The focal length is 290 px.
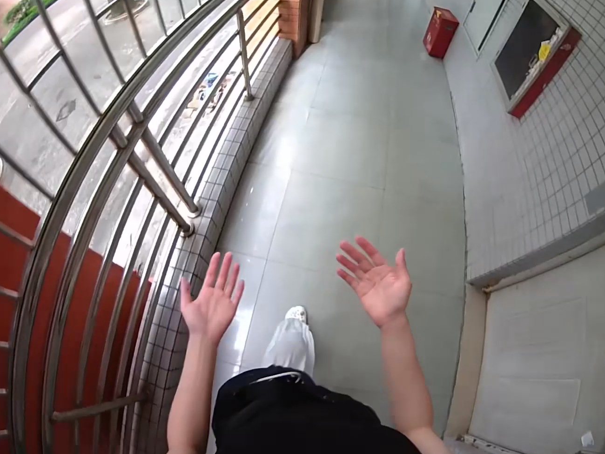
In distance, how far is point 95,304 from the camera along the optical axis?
71.0 cm

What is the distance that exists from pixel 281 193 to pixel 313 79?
41.73 inches

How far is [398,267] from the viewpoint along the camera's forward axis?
0.421m

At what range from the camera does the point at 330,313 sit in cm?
149.5

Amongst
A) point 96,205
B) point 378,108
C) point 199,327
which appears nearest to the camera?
point 199,327

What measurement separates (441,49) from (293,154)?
2.001 meters

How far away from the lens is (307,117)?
1.937 m

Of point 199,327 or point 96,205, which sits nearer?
point 199,327

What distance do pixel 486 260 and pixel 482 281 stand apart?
0.145 m

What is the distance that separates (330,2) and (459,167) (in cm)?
315.9

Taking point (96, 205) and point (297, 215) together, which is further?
point (297, 215)

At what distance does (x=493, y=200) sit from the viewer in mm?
1357

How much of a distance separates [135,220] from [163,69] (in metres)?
1.207

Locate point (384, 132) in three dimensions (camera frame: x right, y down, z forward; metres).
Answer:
(0.596, -0.692, 1.944)

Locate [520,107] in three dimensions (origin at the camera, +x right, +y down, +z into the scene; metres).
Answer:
(1.141, -0.640, 1.084)

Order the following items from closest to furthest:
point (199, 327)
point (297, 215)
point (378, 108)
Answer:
point (199, 327)
point (297, 215)
point (378, 108)

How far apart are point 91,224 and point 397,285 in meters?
0.793

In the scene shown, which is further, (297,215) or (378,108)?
(378,108)

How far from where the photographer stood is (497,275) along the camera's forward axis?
4.201 ft

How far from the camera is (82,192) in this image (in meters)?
2.123

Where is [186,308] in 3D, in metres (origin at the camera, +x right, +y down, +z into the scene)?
(-0.193, 0.135, 0.436)

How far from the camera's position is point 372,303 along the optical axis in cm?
42.5

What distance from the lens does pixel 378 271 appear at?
0.448 m
